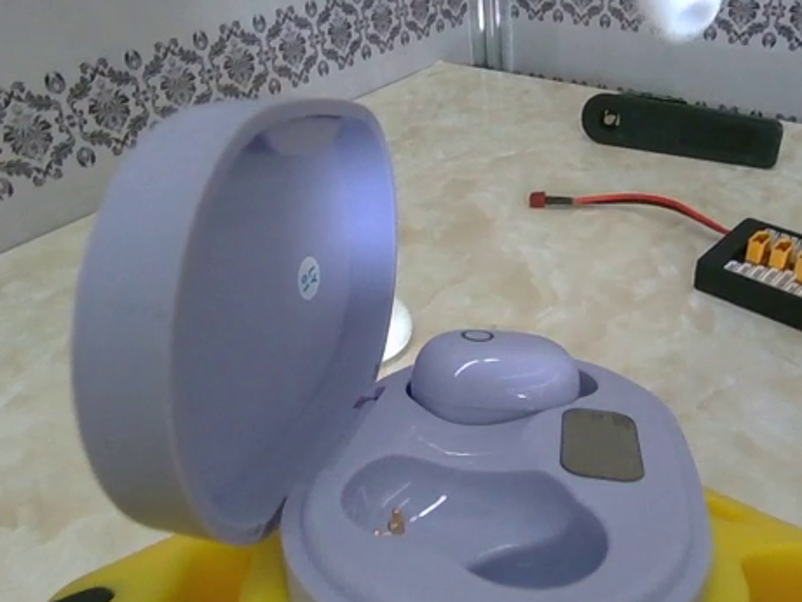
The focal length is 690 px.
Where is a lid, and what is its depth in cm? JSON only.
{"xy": [239, 269], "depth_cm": 7.2}
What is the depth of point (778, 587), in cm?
6.9
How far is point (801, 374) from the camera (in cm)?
33.5
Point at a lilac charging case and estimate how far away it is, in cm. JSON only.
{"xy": [546, 557], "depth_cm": 6.2}
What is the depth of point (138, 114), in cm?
53.0
